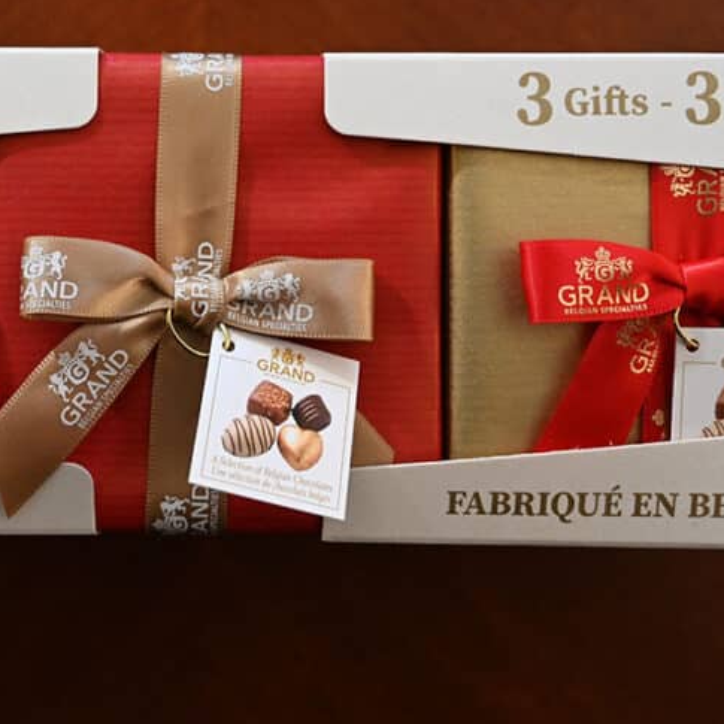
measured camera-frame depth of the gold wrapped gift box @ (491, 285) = 42 cm
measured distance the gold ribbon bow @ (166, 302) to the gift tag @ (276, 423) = 4 cm
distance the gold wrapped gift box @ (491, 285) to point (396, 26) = 11 cm
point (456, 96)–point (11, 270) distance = 12 cm
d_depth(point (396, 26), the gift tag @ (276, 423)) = 9 cm
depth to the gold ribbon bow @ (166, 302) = 41 cm
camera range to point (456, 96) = 42 cm
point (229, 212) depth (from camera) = 42 cm
